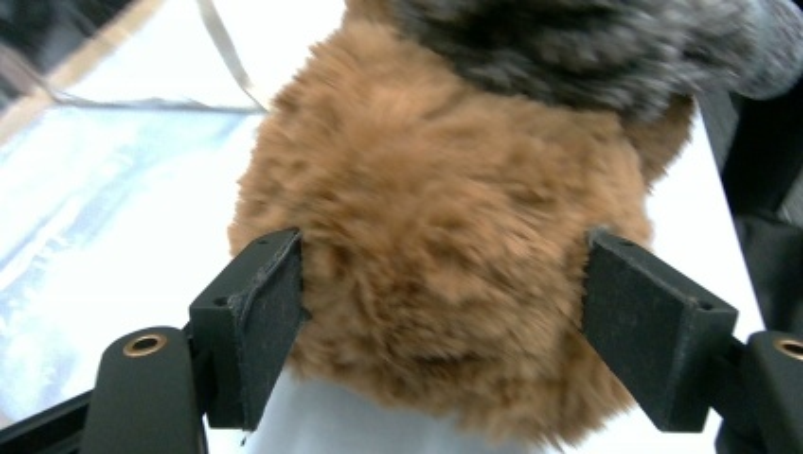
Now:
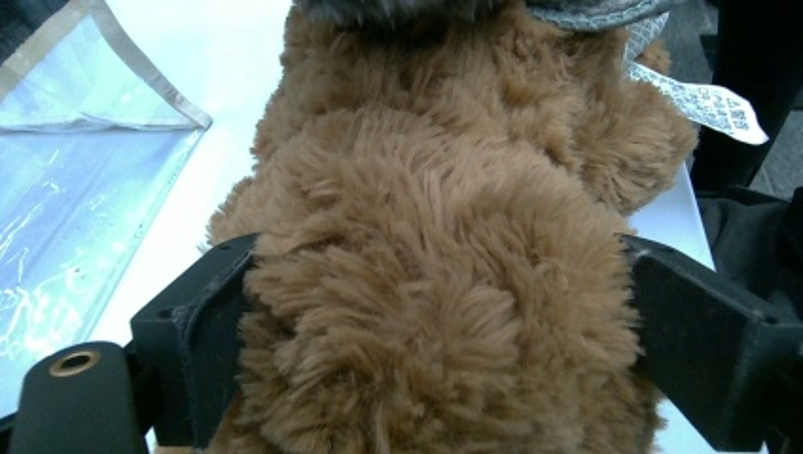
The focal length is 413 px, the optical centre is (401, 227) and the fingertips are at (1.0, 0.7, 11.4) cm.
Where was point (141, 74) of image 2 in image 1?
[222, 54]
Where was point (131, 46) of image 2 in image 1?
[220, 26]
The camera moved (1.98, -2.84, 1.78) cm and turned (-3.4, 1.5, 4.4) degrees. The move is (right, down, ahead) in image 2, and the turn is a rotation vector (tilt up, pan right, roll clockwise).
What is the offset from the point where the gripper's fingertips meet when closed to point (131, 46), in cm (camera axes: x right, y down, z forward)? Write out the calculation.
Match in image 1: (220, 26)
Lens distortion: small
Without the rotation = (220, 26) rotated by (3.4, -1.5, -4.4) degrees = (185, 8)
Parallax in x = 185 - 131 = 54 px
Pixels from centre = 185 - 401 = -216 px
Depth = (focal length * move right - pixels from centre * move ahead) / parallax = (413 * 1.98 - (-216) * 1.78) / 54 = (817.74 - (-384.48)) / 54 = 1202.22 / 54 = 22.3 cm
Right of the camera ≈ -14.8 cm
Down from the camera ≈ -9.9 cm
From the fingertips = (right, down, depth) - fingertips = (-14.8, -9.9, 22.3) - (1.0, 0.7, 11.4) = (-15.8, -10.6, 10.9) cm
Between the fingers? no
